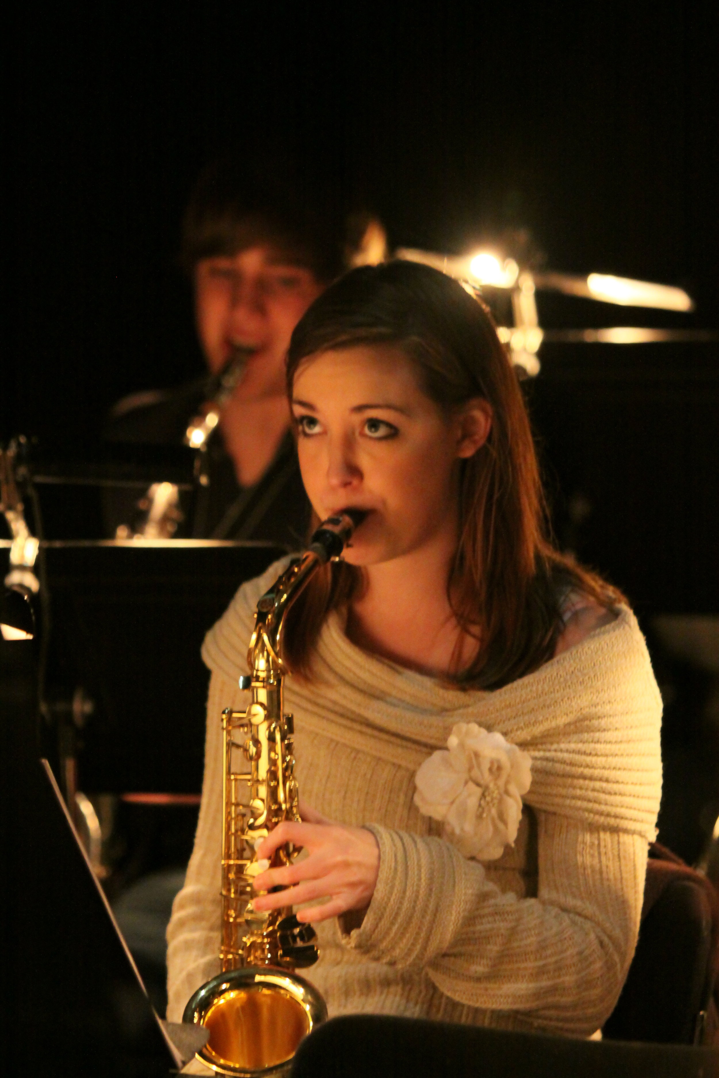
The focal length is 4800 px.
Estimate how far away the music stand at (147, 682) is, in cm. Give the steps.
Opposite edges: (170, 540), (168, 791)
True size ≈ 24.7 cm
Size in the image = √((170 - 168)² + (791 - 540)²) = 251 px
Distance from the camera = focal length · true size / size in the image = 4800 · 24.7 / 251 = 472.4 cm
